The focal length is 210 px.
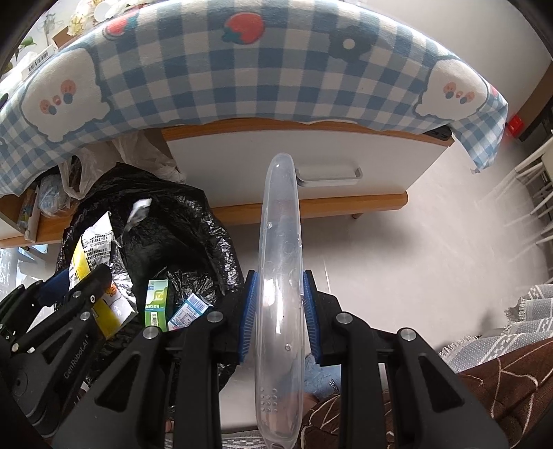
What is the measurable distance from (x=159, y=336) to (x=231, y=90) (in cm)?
14.7

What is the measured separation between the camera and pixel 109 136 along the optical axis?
12.9 centimetres

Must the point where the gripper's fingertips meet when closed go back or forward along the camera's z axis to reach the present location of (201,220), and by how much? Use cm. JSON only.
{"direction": "forward", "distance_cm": 8.8}

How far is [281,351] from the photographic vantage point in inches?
4.24

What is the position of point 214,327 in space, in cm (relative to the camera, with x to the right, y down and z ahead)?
(-2.5, 3.9, 7.0)

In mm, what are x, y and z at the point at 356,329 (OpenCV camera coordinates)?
(28, 39, 69)

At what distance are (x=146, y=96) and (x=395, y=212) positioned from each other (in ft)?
2.112

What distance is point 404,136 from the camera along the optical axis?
231 millimetres

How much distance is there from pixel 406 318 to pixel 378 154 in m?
0.437

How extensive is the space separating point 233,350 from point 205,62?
0.150 metres

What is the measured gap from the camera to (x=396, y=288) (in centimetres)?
48.4

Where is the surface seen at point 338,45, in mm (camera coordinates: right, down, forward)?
(35, -113, 95)

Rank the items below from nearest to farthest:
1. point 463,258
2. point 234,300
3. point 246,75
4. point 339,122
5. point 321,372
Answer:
point 234,300, point 246,75, point 339,122, point 321,372, point 463,258

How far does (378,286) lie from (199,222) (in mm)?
453

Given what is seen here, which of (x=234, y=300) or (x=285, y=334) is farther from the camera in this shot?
(x=285, y=334)

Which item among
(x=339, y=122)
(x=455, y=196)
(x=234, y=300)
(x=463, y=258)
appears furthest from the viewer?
(x=455, y=196)

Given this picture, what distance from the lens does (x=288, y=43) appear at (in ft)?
0.305

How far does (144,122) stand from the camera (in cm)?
12.9

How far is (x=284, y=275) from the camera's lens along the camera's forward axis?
0.432 ft

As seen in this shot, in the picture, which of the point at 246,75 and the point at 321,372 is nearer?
the point at 246,75

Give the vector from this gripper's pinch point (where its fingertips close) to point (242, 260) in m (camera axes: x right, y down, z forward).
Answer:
(-0.090, 0.044, 0.341)

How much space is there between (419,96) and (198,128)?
0.686ft

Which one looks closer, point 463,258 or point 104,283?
point 104,283

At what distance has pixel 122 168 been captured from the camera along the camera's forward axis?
19.6cm

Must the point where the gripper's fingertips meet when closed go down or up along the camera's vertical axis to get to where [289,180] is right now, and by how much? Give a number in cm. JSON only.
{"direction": "up", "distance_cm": 7.4}

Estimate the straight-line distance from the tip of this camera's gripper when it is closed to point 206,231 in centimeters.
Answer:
12.2

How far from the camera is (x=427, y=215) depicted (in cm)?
59.5
